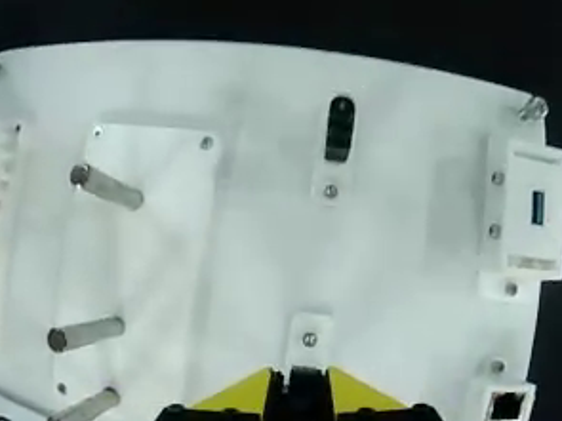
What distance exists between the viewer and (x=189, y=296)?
14.4cm

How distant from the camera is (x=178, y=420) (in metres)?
0.080

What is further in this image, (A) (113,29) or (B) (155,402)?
(A) (113,29)

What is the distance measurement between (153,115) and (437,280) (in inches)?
5.11

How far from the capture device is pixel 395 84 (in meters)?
0.152

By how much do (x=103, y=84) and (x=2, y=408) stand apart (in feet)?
0.535

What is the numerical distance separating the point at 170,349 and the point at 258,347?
0.110 feet

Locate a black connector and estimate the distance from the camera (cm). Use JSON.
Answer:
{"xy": [340, 126], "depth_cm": 11.3}

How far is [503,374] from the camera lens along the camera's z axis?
0.421ft

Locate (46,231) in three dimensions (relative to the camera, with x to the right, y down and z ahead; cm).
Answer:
(-10.3, 0.8, 15.5)

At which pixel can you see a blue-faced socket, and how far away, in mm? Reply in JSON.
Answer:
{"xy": [530, 206], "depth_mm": 119}

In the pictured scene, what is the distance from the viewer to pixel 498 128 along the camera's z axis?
0.145m

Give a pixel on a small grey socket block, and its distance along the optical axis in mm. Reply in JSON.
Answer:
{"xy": [507, 406], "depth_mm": 116}

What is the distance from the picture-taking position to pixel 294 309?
0.463 ft

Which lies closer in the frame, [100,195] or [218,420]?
[218,420]

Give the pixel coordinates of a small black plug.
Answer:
(294, 412)

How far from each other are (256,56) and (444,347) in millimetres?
137

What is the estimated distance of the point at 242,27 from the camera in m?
0.169

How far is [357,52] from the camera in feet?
0.532

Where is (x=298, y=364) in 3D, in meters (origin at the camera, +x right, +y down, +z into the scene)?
(0.005, 0.055, 0.137)

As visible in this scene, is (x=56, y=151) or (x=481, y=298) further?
(x=56, y=151)
